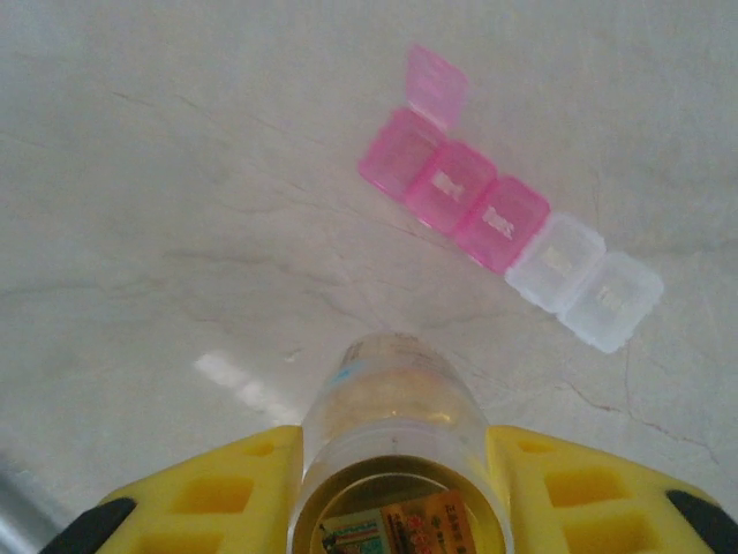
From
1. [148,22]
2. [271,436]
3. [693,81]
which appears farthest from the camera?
[148,22]

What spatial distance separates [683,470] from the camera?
0.690ft

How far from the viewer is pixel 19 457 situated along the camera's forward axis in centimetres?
27.7

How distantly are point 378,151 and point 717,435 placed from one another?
20.6cm

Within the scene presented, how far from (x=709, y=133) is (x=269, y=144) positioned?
0.705 ft

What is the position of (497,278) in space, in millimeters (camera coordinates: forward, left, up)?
(225, -67, 0)

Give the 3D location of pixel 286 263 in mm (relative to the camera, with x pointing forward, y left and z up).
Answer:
(245, 42, 8)

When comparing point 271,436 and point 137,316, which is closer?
point 271,436

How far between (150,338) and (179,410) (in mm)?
44

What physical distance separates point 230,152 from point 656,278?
21.9cm

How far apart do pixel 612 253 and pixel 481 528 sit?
167 millimetres

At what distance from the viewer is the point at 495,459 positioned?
0.242 ft

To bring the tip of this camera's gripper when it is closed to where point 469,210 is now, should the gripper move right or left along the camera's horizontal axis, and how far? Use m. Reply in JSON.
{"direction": "right", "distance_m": 0.047}

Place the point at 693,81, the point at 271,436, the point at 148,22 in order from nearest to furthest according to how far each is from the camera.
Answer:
1. the point at 271,436
2. the point at 693,81
3. the point at 148,22

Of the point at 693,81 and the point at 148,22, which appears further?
the point at 148,22

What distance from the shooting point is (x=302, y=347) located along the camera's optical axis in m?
0.243

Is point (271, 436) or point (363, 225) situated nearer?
point (271, 436)

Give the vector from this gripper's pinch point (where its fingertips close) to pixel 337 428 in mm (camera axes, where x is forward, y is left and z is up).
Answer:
(0, 7, 4)

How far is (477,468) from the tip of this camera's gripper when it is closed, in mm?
29

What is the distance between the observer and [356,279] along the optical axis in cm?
23.8

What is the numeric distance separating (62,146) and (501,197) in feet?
0.837

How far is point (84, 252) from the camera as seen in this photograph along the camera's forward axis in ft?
0.877

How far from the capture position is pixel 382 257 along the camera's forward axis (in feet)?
0.773

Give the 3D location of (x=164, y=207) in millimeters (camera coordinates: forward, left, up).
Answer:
(258, 114, 41)

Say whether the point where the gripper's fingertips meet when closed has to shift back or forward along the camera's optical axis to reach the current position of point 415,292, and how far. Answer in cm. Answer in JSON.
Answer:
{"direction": "forward", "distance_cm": 14.0}

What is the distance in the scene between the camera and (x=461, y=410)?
0.101 metres

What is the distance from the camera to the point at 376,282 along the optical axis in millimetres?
236
